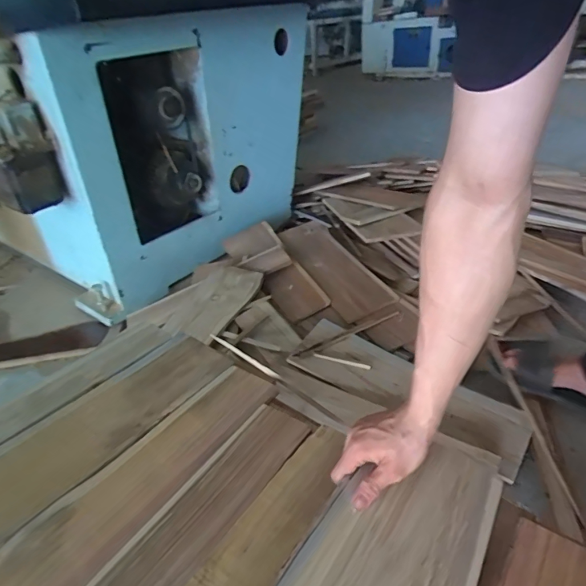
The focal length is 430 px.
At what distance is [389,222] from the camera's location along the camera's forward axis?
4.278ft

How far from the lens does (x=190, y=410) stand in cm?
66.8

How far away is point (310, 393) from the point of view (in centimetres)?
94.3

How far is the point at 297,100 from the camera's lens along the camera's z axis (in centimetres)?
157.0

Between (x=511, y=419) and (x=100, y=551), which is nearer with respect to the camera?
(x=100, y=551)

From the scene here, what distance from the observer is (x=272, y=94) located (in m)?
1.472

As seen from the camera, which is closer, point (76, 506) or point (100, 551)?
point (100, 551)

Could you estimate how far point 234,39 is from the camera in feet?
4.099

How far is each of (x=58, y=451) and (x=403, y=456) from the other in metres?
0.503

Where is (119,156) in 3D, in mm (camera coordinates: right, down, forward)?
(-440, -347, 1095)

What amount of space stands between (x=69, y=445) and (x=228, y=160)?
3.348 ft

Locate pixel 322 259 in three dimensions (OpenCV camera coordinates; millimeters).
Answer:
(92, -102, 1323)

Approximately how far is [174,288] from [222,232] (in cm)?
26.4

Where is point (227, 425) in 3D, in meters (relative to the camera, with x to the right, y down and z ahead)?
(-0.096, 0.196, 0.636)

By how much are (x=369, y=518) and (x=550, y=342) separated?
33.39 inches

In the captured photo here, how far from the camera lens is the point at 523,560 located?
43.3 centimetres

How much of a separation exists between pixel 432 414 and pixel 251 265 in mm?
951

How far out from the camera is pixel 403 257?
51.91 inches

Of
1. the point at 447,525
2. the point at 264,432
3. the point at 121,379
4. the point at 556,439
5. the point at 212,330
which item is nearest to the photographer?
the point at 447,525

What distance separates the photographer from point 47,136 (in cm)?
108.3

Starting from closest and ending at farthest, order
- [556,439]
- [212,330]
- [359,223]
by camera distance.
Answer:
[556,439]
[212,330]
[359,223]

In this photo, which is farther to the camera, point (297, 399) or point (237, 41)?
point (237, 41)

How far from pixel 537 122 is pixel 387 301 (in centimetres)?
85.5
